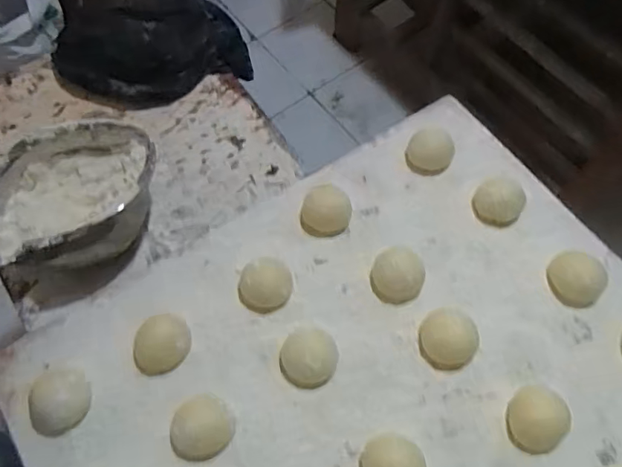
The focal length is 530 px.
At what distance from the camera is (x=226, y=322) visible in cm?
50.2

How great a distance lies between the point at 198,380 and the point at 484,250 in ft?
1.027

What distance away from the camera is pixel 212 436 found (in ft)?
1.458

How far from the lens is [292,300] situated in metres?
0.513

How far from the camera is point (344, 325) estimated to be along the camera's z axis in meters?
0.506

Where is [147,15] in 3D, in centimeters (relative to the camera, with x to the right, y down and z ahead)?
(-22.3, -29.7, 70.8)

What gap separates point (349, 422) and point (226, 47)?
523mm

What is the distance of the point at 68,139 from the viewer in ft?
2.031

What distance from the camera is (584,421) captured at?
1.605 ft

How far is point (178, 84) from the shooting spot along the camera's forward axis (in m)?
0.732

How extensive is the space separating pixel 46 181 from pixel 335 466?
0.466 meters

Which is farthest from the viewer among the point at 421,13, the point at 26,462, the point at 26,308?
the point at 421,13

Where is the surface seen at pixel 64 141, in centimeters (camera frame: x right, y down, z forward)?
(-29.8, -11.1, 62.0)

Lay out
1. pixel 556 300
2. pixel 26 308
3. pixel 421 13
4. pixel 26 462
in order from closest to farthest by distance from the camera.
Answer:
pixel 26 462, pixel 556 300, pixel 26 308, pixel 421 13

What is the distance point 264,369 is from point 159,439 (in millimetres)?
110

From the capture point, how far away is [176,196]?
67.1cm

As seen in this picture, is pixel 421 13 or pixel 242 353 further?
pixel 421 13

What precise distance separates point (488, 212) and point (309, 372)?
252 millimetres

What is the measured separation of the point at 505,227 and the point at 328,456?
29.3 centimetres

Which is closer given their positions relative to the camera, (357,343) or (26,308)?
(357,343)

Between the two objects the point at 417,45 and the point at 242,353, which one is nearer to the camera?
the point at 242,353

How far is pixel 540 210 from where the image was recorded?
1.905ft

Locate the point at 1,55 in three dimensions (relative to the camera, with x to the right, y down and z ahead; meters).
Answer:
(-0.781, -0.449, 1.287)
